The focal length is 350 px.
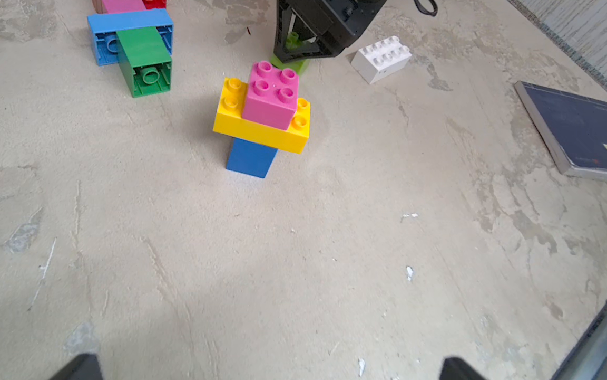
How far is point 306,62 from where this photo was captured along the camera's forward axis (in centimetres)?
34.6

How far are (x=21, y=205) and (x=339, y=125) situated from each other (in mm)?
249

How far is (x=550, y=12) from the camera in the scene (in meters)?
0.634

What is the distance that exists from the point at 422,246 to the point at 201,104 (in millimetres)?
210

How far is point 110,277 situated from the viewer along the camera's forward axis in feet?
0.668

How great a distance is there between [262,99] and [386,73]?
21.7cm

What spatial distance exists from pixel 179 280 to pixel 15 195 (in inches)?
4.45

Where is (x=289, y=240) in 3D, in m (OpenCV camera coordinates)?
(-0.012, 0.033, 0.256)

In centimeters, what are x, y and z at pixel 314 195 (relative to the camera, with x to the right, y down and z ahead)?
(0.7, 0.3, 28.2)

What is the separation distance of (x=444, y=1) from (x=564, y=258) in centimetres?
37.1

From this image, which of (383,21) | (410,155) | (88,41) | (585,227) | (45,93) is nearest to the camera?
(45,93)

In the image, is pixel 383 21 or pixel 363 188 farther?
pixel 383 21

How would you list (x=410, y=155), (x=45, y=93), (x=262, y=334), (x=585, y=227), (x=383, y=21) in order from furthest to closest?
(x=383, y=21) → (x=585, y=227) → (x=410, y=155) → (x=45, y=93) → (x=262, y=334)

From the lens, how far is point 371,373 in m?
0.231

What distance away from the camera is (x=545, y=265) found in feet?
1.093

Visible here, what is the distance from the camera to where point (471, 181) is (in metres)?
0.355

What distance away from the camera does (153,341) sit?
19.7 centimetres

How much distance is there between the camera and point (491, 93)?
1.468ft

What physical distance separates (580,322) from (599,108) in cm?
32.1

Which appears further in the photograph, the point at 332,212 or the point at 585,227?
the point at 585,227

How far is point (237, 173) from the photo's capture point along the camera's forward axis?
0.875 feet

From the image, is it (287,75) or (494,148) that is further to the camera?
(494,148)

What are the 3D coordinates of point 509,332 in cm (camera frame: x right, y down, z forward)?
(15.3, 9.9, 28.5)
